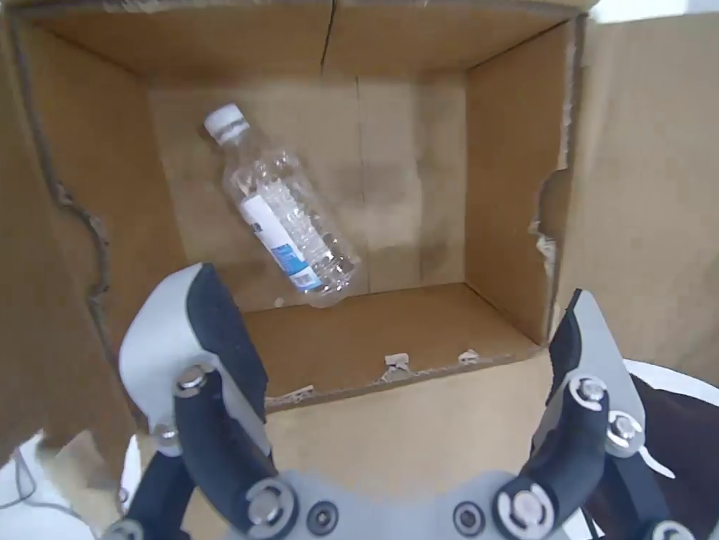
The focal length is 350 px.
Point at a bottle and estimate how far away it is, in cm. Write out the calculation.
Pixel: (266, 184)
Endpoints: (218, 109), (343, 297)
Span in the image = √((343 − 218)² + (297 − 109)²) = 226 px
True span ≈ 18.7 cm
Depth = focal length × true span / span in the image = 350 × 18.7 / 226 = 29.0 cm
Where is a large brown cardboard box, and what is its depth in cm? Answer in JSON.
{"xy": [500, 152], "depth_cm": 30.2}
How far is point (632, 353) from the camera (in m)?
0.25
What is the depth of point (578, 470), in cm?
6.3
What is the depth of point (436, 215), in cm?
38.1
